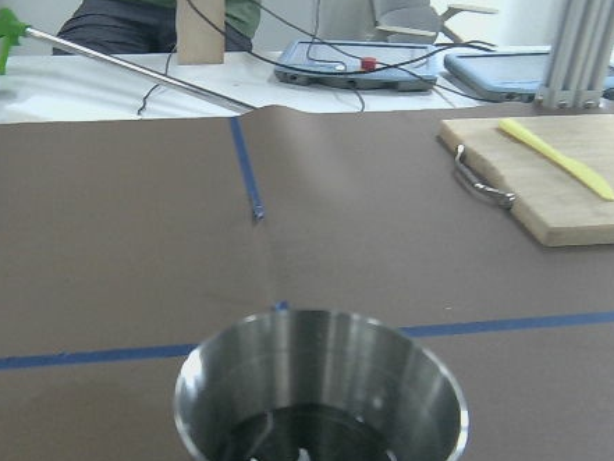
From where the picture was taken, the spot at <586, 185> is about 567 millimeters away.
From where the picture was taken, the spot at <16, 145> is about 637 millimeters away.
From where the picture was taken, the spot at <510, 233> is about 524 millimeters away.
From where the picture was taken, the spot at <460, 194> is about 583 millimeters away.
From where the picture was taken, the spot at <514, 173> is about 586 millimeters away.
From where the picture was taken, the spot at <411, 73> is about 1167 millimeters away.
